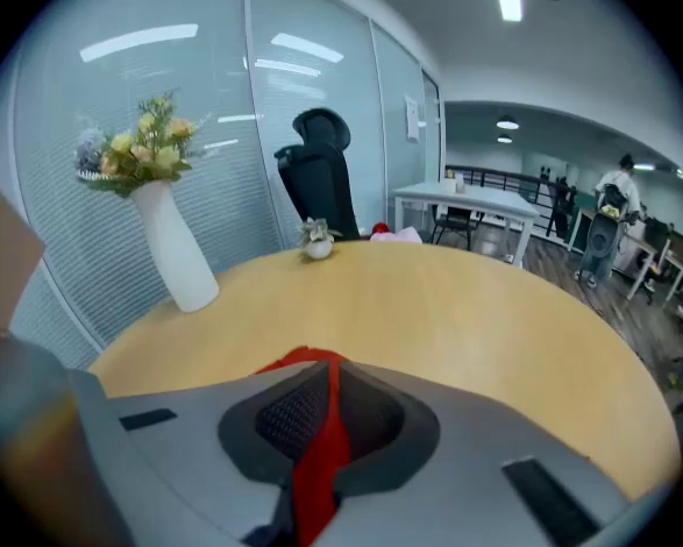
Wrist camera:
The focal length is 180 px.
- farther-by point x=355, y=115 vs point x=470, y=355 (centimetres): 85
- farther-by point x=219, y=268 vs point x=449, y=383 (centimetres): 61
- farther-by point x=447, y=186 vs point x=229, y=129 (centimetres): 53
